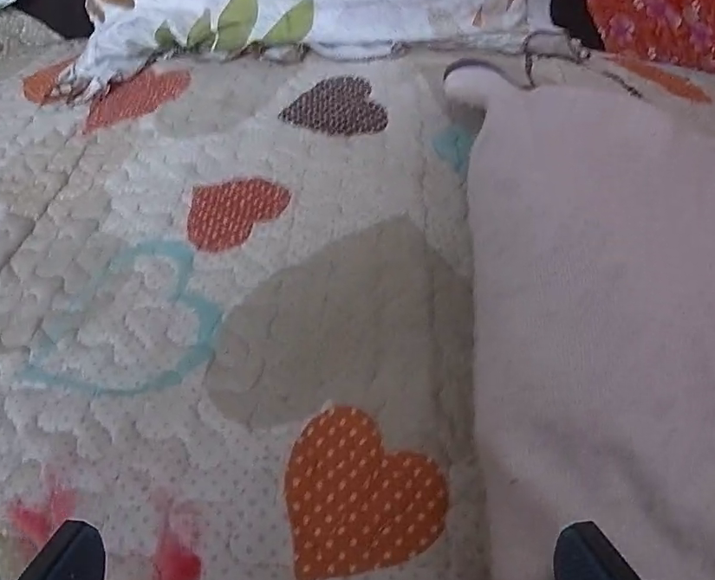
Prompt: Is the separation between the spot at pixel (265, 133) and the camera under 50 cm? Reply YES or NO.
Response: YES

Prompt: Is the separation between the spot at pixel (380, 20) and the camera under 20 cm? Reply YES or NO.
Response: NO

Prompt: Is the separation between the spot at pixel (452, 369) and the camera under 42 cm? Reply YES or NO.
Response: YES

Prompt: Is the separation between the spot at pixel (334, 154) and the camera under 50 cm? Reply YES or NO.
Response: YES

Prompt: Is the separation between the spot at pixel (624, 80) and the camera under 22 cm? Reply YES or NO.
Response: NO

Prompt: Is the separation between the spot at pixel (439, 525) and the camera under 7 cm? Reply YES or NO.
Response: NO

